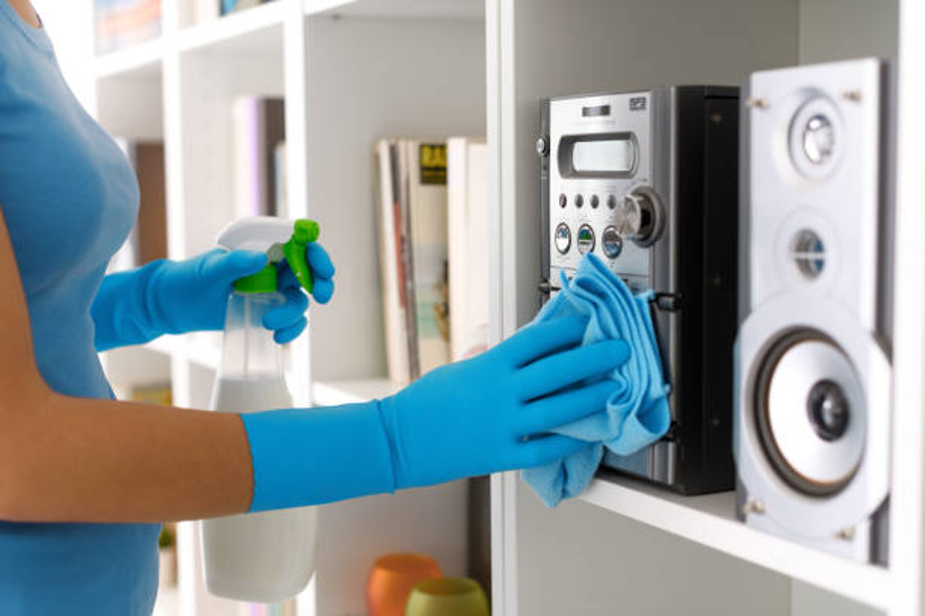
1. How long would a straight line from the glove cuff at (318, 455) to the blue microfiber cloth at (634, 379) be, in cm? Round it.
22 cm.
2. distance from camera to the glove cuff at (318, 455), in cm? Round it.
111 cm.
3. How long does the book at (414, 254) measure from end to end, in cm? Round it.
23 cm.
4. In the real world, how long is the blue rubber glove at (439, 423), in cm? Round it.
27 cm.
